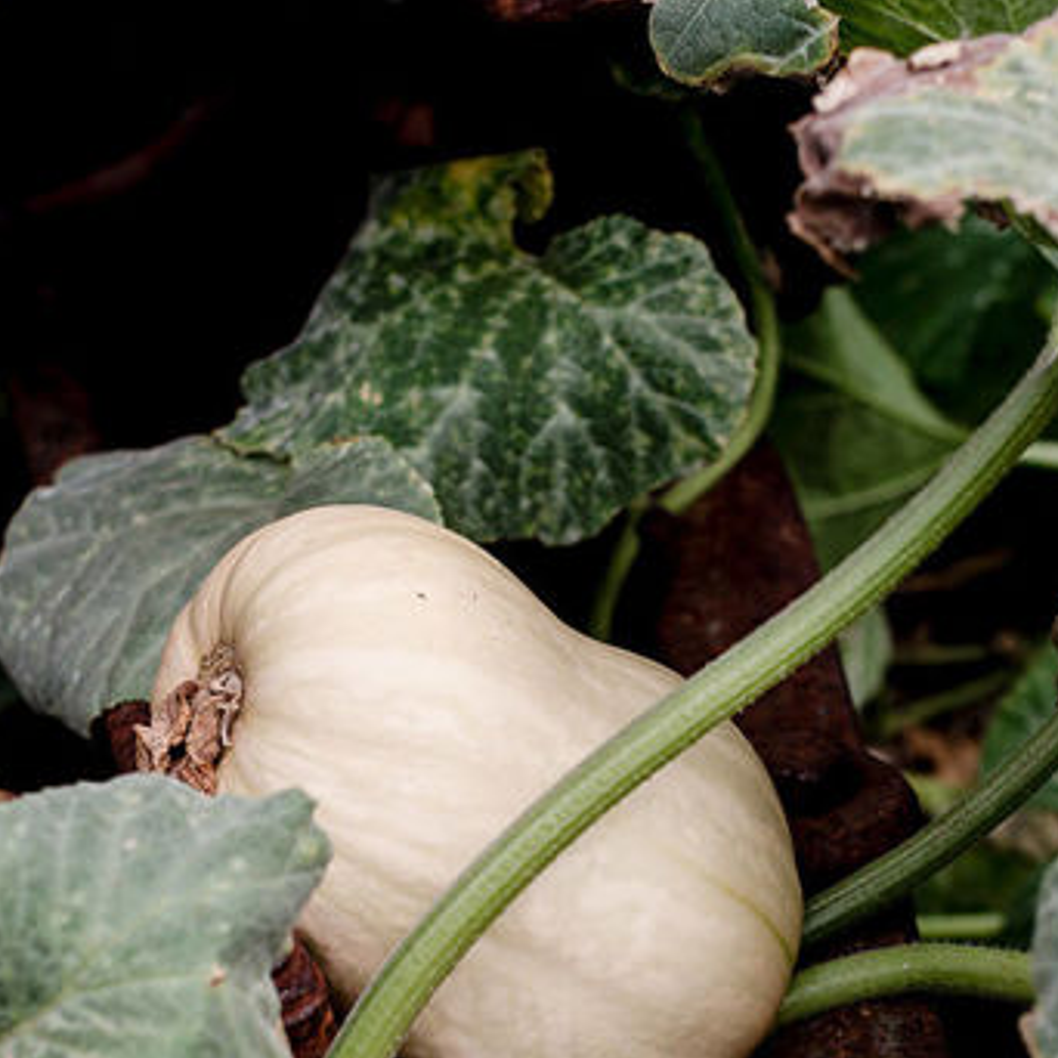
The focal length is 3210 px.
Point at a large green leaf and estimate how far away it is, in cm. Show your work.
Location: (511, 357)
Opposite edges: (258, 363), (753, 375)
Size in pixels = sqrt((753 - 258)^2 + (375 - 363)^2) = 495 px
Physical size ≈ 14.8 cm
Distance from the camera = focal length * physical size / size in pixels = 3210 * 14.8 / 495 = 96.0 cm
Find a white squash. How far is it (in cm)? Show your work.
Location: (450, 768)
Opposite edges: (221, 564), (753, 1047)
Size in pixels = sqrt((753 - 221)^2 + (1047 - 564)^2) = 719 px
Physical size ≈ 18.8 cm
Distance from the camera = focal length * physical size / size in pixels = 3210 * 18.8 / 719 = 83.9 cm
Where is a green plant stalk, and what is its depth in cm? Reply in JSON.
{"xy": [648, 756], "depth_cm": 78.3}
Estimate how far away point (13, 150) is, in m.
1.022
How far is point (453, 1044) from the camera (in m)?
0.834
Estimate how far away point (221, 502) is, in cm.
95.4
